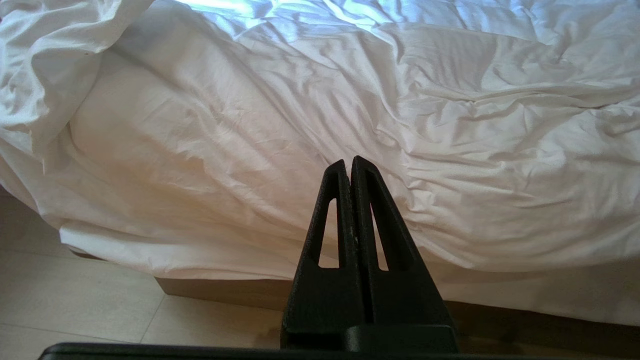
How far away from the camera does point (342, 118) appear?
425 mm

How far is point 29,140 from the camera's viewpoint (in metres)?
0.413

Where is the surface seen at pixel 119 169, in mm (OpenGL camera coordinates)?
(-268, 23, -441)

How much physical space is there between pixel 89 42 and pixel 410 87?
0.425 metres

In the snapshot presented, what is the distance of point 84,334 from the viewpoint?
80.7 cm

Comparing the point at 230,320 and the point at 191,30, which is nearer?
the point at 191,30

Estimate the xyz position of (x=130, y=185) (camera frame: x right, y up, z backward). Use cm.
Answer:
(-26.1, 0.2, -45.4)

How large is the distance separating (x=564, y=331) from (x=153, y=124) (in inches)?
35.61

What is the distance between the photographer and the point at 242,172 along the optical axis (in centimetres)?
41.0

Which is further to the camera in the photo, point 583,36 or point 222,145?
point 583,36

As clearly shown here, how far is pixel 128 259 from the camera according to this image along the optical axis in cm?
60.1

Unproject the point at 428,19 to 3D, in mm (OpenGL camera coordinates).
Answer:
(239, 365, -713)

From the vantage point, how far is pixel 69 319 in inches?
32.68

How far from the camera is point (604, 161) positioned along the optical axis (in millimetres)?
376

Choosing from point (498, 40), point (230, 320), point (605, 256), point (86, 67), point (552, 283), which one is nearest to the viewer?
point (605, 256)

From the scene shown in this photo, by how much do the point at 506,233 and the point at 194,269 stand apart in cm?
47.9

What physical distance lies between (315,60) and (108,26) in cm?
27.8

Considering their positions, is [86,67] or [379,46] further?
[379,46]

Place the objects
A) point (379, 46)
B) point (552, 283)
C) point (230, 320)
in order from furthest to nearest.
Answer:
1. point (230, 320)
2. point (379, 46)
3. point (552, 283)

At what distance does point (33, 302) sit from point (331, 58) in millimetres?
984

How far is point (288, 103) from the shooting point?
0.431 meters

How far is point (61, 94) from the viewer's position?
399 mm

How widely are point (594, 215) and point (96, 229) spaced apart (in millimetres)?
764
